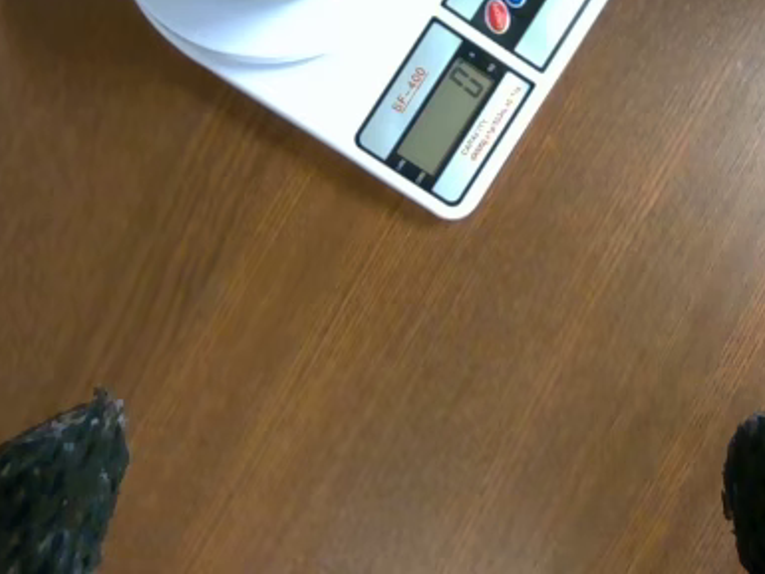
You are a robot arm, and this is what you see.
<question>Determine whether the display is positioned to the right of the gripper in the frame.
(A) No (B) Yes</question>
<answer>(B)</answer>
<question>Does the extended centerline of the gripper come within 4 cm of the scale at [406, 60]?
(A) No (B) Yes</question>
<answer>(B)</answer>
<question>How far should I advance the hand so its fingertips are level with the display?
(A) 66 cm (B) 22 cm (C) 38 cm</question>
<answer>(B)</answer>
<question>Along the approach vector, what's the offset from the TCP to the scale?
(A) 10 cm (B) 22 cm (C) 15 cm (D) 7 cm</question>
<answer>(B)</answer>
